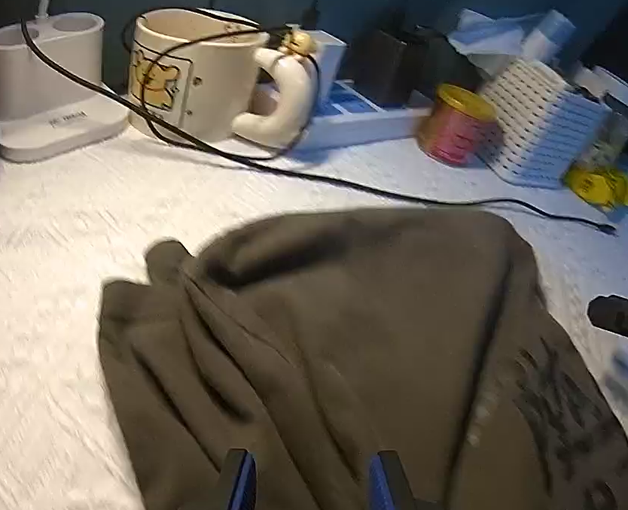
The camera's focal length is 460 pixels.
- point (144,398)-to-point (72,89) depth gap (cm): 13.0
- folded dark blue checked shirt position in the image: folded dark blue checked shirt not found
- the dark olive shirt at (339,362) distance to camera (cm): 17.7
